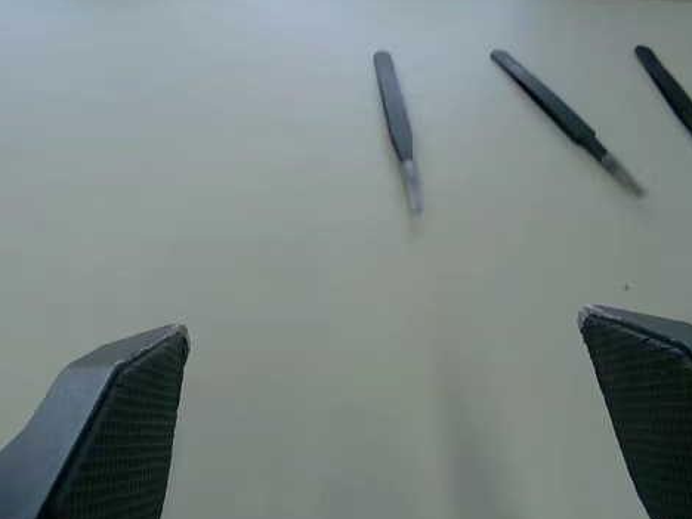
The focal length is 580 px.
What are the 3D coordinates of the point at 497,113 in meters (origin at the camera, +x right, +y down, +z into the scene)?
(0.065, -0.063, 0.254)

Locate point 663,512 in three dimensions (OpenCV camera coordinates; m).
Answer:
(0.043, 0.034, 0.078)

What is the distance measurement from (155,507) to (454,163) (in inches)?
7.02

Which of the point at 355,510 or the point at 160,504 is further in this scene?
the point at 355,510

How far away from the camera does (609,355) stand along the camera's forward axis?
0.308 ft

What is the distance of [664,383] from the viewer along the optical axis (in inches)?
3.07

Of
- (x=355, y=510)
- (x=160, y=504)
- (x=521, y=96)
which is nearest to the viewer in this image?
(x=160, y=504)

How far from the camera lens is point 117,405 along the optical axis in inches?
2.70

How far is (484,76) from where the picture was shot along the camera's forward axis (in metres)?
0.274

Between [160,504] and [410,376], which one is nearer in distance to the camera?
[160,504]

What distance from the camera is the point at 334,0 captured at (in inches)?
12.37

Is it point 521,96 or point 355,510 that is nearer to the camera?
point 355,510

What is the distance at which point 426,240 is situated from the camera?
0.199m

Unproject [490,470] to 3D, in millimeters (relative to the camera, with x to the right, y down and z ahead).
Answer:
(36, 53, 146)

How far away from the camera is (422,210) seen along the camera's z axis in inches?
8.21

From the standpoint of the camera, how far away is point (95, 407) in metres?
0.065

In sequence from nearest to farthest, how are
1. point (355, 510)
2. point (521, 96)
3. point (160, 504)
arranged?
point (160, 504)
point (355, 510)
point (521, 96)

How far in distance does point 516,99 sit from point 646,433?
0.677ft

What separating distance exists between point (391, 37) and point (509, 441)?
211 millimetres

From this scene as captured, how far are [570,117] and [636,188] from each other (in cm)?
4.4

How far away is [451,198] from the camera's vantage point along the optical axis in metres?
0.214

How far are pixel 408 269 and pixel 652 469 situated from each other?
0.372 ft

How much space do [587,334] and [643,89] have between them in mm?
222
